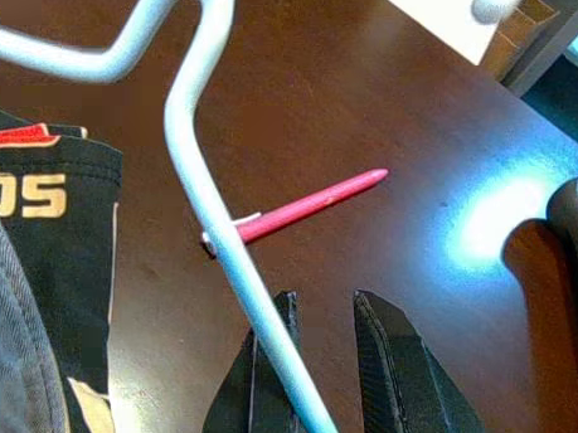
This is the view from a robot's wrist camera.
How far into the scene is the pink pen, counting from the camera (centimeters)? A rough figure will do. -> Roughly 29 cm.
